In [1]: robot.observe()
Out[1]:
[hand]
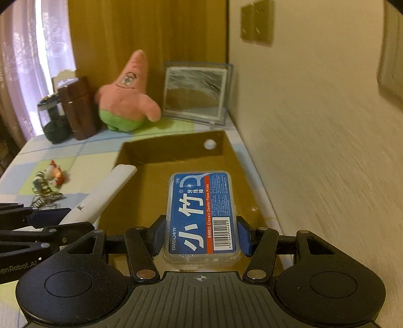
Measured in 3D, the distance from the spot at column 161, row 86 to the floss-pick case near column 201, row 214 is 53.6 cm.
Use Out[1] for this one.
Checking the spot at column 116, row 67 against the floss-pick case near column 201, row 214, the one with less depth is the floss-pick case near column 201, row 214.
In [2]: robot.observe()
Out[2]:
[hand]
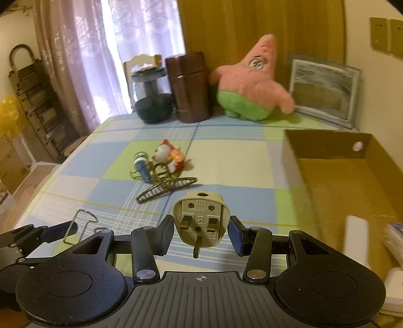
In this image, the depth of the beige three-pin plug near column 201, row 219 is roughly 13.8 cm.
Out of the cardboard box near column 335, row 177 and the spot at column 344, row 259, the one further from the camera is the cardboard box near column 335, row 177.
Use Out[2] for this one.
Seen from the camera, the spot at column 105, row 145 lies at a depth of 49.0 cm.
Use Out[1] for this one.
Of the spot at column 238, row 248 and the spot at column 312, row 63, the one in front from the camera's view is the spot at column 238, row 248.
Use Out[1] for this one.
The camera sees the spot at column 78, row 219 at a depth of 15.5 cm.
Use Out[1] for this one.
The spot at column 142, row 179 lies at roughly 37.1 cm from the camera.
